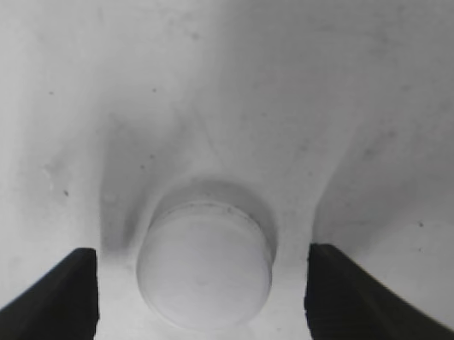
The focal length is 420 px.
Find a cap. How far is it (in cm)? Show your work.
Position in the image: (203, 269)
Endpoints: (138, 265), (271, 265)
Size in pixels = 271 − 138 = 133 px
Physical size ≈ 3.8 cm
Distance = focal length × physical size / size in pixels = 420 × 3.8 / 133 = 12.0 cm
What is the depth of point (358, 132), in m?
0.105
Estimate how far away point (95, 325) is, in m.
0.117
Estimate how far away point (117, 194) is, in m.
0.120
